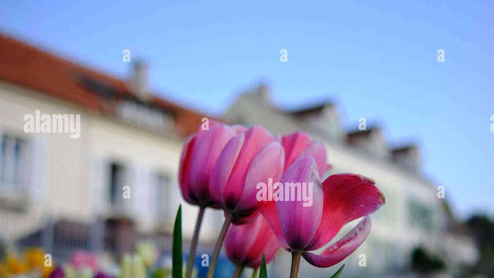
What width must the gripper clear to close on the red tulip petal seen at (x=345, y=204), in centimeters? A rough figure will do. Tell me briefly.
4 centimeters or so.
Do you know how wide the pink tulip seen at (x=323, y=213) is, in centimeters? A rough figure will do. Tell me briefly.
Somewhere near 8 centimeters.
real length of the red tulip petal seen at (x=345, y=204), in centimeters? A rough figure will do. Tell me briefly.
7 centimeters or so.
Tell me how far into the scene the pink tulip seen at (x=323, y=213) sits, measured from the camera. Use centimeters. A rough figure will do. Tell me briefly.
58 centimeters, roughly.
